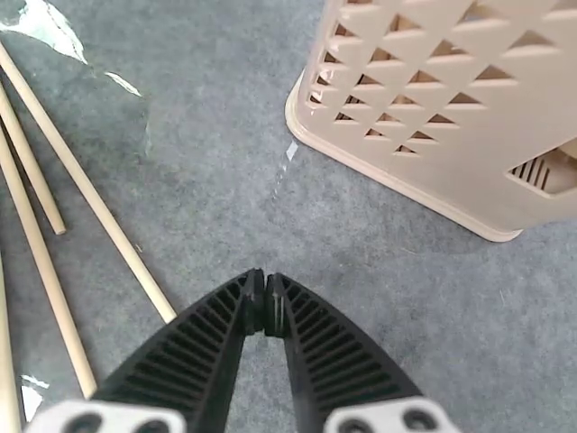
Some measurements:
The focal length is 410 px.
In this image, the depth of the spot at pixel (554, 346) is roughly 21.4 cm.
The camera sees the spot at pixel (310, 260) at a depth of 20.3 cm.
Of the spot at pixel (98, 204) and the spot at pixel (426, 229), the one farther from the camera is the spot at pixel (426, 229).
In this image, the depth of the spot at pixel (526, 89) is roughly 12.2 cm.
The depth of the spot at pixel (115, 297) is 18.3 cm.
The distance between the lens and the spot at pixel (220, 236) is 19.8 cm.
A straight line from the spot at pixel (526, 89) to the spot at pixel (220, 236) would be 13.9 cm long.
